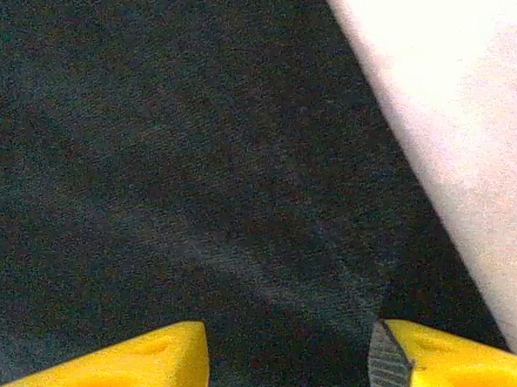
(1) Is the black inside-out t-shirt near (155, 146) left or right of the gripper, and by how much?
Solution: left: 0.034 m
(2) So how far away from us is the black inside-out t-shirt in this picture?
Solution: 0.116 m
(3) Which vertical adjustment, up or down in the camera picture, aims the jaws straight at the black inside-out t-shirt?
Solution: up
